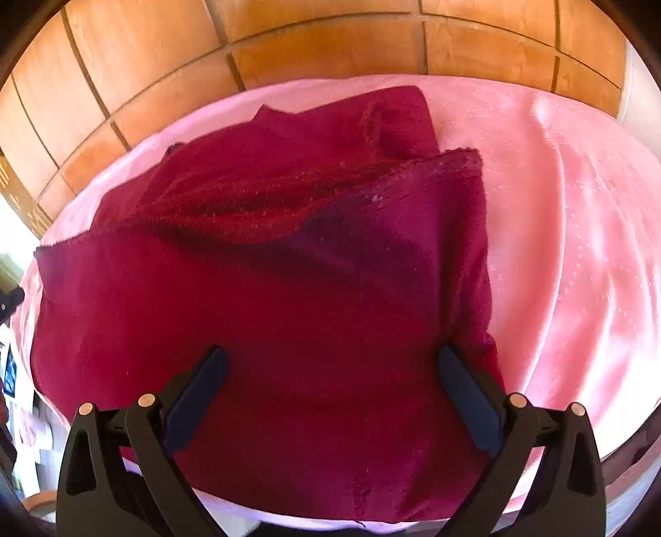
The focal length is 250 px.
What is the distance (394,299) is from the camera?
4.34 inches

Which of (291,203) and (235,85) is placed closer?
(291,203)

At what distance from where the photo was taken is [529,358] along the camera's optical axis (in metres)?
0.09

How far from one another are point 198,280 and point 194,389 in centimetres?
6.5

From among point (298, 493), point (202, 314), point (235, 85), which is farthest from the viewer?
point (235, 85)

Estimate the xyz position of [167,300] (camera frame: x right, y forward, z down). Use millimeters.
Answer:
(-89, 124, 14)

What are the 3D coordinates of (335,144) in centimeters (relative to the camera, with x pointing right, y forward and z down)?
(0.7, 16.5, -9.3)

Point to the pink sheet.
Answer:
(578, 215)

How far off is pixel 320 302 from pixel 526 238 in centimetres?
13.7

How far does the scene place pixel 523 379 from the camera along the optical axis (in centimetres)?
9.0

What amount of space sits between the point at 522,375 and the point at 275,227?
14.2 centimetres

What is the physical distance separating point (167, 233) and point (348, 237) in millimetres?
112

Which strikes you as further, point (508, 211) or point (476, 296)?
point (508, 211)

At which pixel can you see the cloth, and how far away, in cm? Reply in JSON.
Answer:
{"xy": [265, 289], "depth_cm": 11.8}

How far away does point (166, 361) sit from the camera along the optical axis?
0.363 feet

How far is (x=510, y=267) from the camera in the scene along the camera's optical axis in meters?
0.12

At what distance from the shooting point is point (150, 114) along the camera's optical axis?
0.44 m

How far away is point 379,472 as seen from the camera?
8.0cm

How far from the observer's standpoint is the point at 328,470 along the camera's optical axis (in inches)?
3.28
